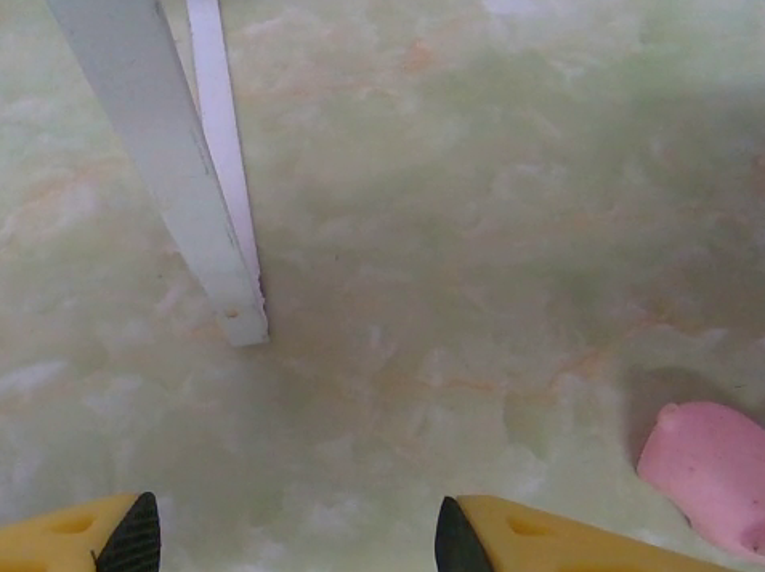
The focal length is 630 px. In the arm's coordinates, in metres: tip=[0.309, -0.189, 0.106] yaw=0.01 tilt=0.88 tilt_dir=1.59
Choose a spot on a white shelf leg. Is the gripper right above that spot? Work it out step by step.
White shelf leg: at (172, 162)
Spot straight below the gripper: (304, 508)
Offset right in the image ≈ -0.020 m
Offset up in the image ≈ 0.046 m
Image right, in the arm's axes = (cos(yaw), sin(yaw)) = (cos(0.01), sin(0.01)) = (1.000, 0.010)
Image up, in the arm's axes = (-sin(yaw), cos(yaw)) = (-0.010, 1.000)
Move = offset right × image right + offset up × image up = -0.020 × (1.000, 0.010) + 0.046 × (-0.010, 1.000) = (-0.020, 0.046) m
Goal = tip + move = (0.309, -0.189) + (-0.020, 0.046) = (0.289, -0.143) m
Length of the move = √((-0.020)² + 0.046²) = 0.050 m
Lined up (within 0.02 m)? 0.050 ≥ 0.02, so no
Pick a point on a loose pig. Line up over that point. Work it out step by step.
Loose pig: at (725, 479)
Spot straight below the gripper: (304, 508)
Offset right in the image ≈ 0.106 m
Offset up in the image ≈ 0.006 m
Image right, in the arm's axes = (cos(yaw), sin(yaw)) = (cos(0.01), sin(0.01)) = (1.000, 0.010)
Image up, in the arm's axes = (-sin(yaw), cos(yaw)) = (-0.010, 1.000)
Move = offset right × image right + offset up × image up = 0.106 × (1.000, 0.010) + 0.006 × (-0.010, 1.000) = (0.106, 0.007) m
Goal = tip + move = (0.309, -0.189) + (0.106, 0.007) = (0.415, -0.182) m
Length of the move = √(0.106² + 0.007²) = 0.106 m
Already lined up (within 0.02 m)? 0.106 ≥ 0.02, so no
